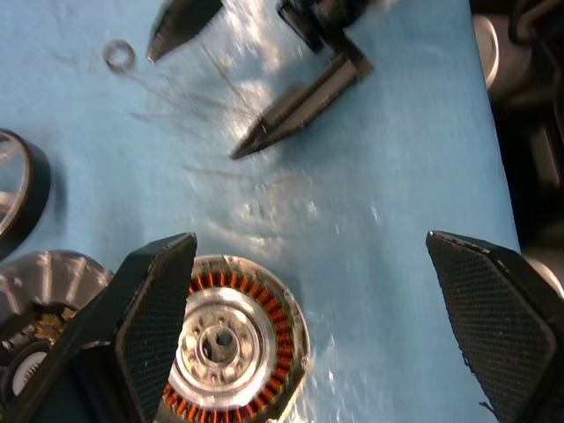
(1) Let me know the depth of the spot at pixel column 76, row 322. Report lengths in mm. Format: JSON
Solution: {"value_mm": 63}
(2) Estimate depth: the spot at pixel column 248, row 408. Report lengths in mm. Format: JSON
Solution: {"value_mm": 181}
(3) Looking at this photo, what's the depth of the spot at pixel column 379, row 184 in mm? Format: JSON
Solution: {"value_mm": 210}
(4) Which of these two is further from the camera: the spot at pixel column 316, row 109, the spot at pixel column 116, row 136? Format: JSON
Solution: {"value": "spot at pixel column 116, row 136"}
(5) In this photo, does the spot at pixel column 57, row 39 lie less than 400 millimetres from the point the shot was taken from? Format: JSON
Solution: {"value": true}
(6) Range to the spot at pixel column 114, row 42 in mm? Format: JSON
Solution: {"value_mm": 230}
